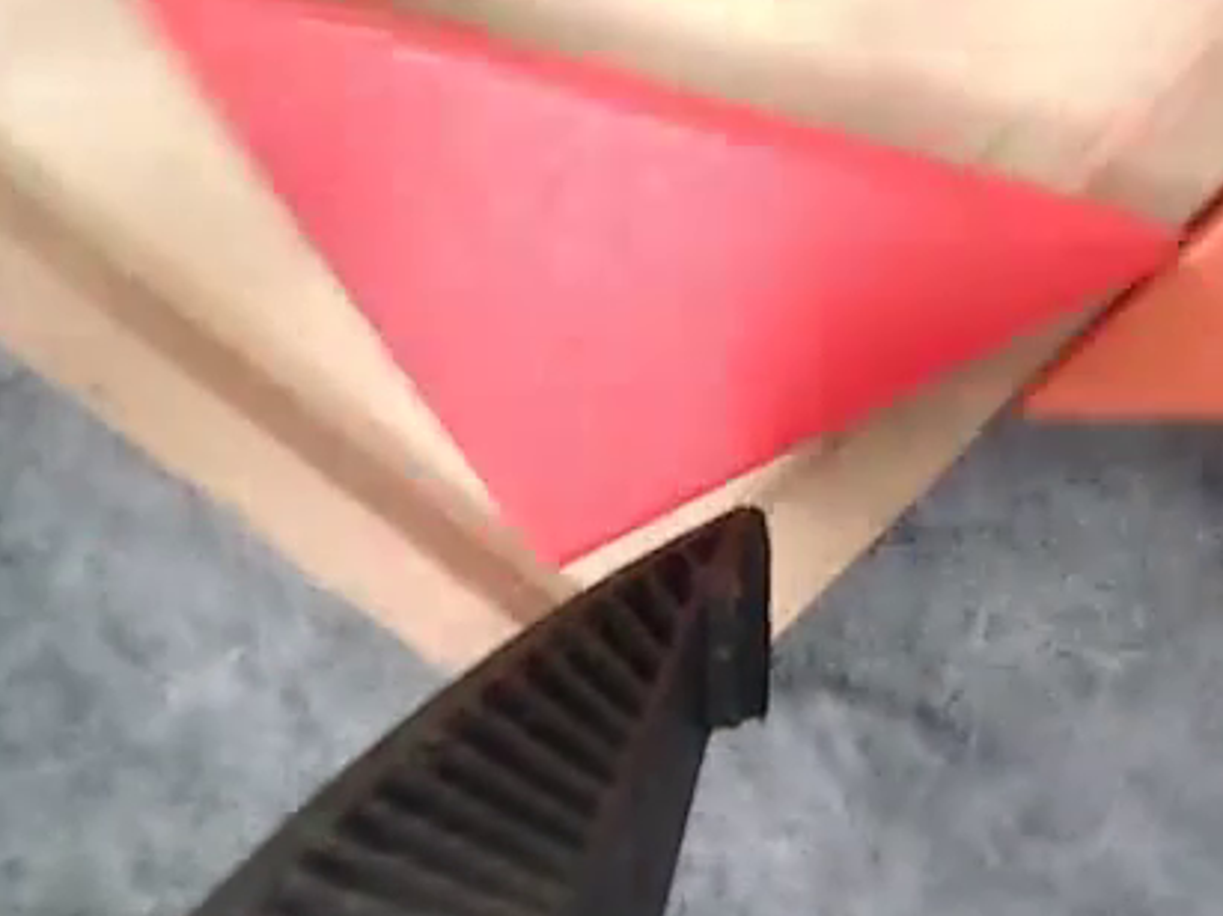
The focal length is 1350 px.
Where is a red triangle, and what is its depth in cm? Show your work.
Pixel: (638, 284)
Edges: (529, 539), (658, 83)
Size in pixels = √((658 − 529)² + (539 − 83)²) = 474 px
True size ≈ 4.8 cm
Distance = focal length × true size ÷ size in pixels = 1350 × 4.8 ÷ 474 = 13.7 cm
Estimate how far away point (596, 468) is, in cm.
13.4
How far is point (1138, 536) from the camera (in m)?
0.144
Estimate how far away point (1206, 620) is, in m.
0.147
